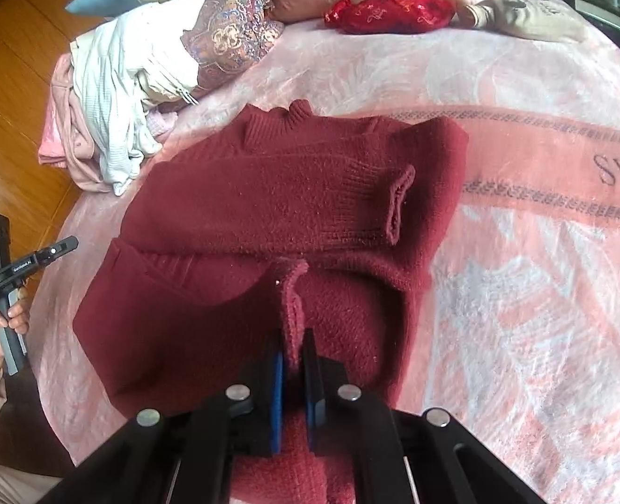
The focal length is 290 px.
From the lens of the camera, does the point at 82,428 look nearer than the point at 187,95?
Yes

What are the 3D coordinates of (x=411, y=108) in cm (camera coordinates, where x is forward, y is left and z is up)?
(30.3, -12.4, 17.5)

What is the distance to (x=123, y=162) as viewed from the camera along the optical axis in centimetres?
50.0

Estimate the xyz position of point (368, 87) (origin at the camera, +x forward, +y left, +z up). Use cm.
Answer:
(35.8, -8.6, 23.6)

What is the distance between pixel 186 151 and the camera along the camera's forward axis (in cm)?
44.8

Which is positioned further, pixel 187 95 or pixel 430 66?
pixel 187 95

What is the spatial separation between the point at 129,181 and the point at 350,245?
0.57 m

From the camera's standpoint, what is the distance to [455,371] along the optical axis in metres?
0.17

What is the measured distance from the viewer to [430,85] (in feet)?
1.02

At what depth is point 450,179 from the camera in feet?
0.69

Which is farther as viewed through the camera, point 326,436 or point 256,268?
point 256,268

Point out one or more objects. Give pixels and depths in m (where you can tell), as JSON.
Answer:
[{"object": "sweater", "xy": [291, 185], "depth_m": 0.283}, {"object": "plush pink blanket", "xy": [525, 312], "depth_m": 0.164}, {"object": "bright red pouch", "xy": [389, 12]}, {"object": "cushion", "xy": [230, 35], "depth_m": 0.411}]

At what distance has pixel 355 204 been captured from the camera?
24.0 cm

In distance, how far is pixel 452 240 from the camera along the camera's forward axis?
0.21 metres

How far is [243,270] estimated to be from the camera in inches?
11.01

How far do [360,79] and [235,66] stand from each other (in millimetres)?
266

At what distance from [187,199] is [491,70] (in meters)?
0.46

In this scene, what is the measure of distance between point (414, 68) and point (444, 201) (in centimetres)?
27.3
